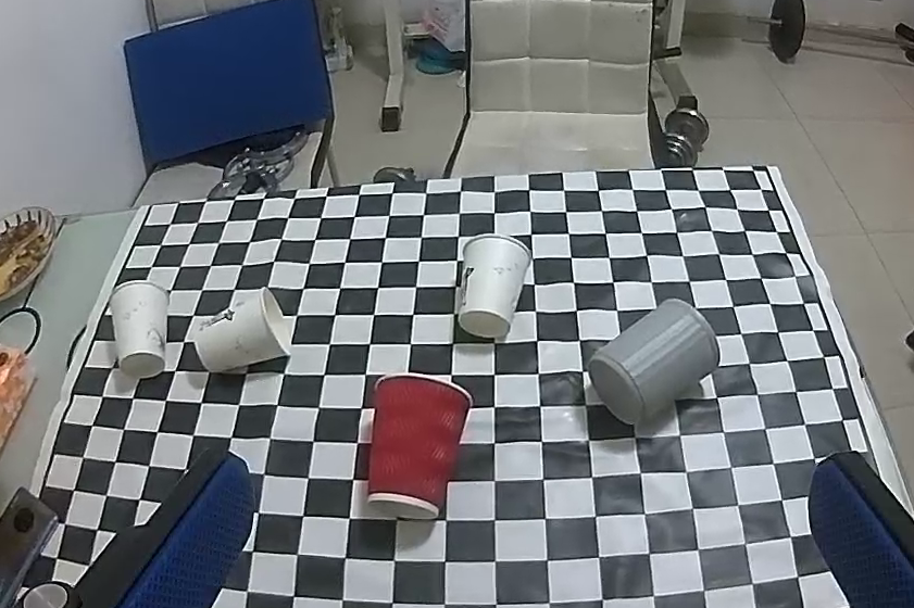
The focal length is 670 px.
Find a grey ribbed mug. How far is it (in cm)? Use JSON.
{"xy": [664, 353], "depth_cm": 61.6}
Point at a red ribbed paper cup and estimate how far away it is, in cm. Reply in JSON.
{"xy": [416, 412], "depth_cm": 56.9}
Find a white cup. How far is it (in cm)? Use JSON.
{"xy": [495, 265], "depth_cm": 70.7}
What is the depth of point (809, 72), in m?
2.566
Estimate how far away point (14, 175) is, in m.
0.903
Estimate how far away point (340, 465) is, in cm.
61.5
